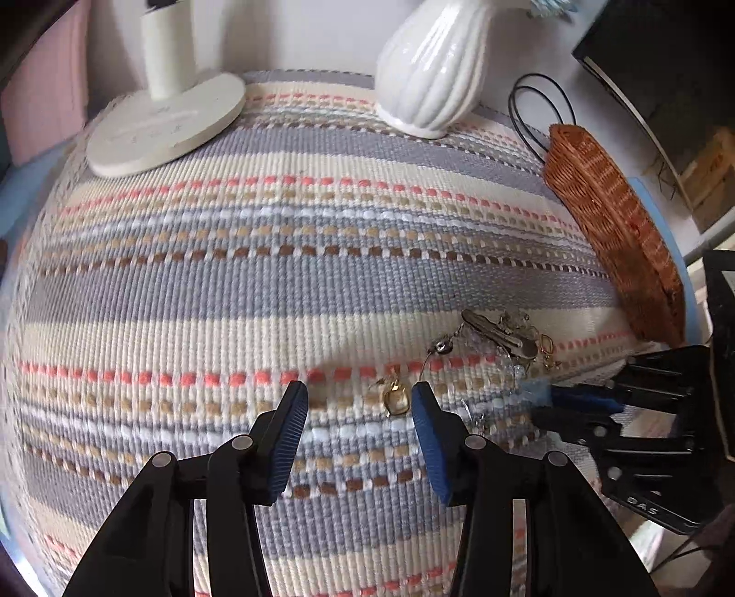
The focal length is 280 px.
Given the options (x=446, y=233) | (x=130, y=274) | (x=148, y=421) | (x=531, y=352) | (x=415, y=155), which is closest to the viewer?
(x=148, y=421)

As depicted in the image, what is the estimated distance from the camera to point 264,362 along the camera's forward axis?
0.426ft

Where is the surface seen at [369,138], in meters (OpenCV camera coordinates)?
(0.006, -0.144, 0.203)

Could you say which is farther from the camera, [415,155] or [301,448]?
[415,155]

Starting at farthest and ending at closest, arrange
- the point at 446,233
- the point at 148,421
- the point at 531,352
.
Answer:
the point at 446,233 > the point at 531,352 > the point at 148,421

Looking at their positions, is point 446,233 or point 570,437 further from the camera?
point 446,233

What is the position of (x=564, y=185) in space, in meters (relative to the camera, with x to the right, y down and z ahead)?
(0.219, -0.138, 0.226)

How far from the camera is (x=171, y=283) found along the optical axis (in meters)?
0.130

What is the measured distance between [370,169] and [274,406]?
0.171 meters

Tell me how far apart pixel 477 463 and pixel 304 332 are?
0.101 metres

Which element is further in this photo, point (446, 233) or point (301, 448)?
point (446, 233)

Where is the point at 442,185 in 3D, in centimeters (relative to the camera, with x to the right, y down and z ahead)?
(6.4, -10.1, 20.3)

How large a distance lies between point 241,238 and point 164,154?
0.340 feet

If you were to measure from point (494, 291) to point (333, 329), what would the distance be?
11.3cm

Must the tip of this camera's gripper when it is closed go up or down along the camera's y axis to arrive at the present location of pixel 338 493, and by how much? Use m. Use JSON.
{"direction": "down", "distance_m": 0.052}

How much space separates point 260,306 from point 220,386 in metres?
0.046

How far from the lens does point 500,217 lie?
207 millimetres

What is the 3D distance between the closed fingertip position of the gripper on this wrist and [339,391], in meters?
0.012

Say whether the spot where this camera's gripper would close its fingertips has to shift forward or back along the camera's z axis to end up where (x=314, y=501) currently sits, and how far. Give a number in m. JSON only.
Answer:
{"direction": "back", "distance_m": 0.018}

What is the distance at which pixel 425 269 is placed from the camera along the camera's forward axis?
6.70 inches

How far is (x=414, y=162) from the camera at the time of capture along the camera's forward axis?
0.205m

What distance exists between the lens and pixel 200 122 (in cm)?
15.5

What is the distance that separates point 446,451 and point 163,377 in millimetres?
131

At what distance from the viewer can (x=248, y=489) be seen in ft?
0.210

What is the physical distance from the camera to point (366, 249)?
0.165 m

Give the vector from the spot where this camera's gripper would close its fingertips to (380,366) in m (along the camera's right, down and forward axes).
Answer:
(0.010, -0.007, 0.013)

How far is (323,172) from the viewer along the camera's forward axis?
0.588 ft
